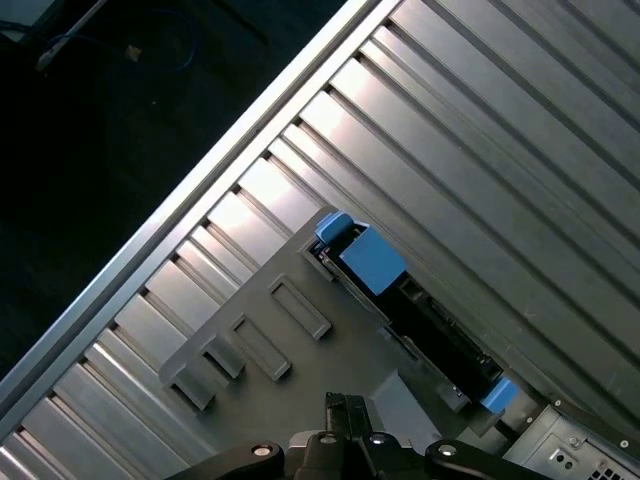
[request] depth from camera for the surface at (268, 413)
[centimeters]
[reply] 32.8
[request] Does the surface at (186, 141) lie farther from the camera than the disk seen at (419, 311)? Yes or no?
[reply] yes
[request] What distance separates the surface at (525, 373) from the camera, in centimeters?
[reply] 33.8
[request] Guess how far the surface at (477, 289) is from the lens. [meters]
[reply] 0.340
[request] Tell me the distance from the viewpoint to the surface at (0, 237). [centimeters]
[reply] 118.4
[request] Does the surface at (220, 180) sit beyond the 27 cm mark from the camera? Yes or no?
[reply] yes
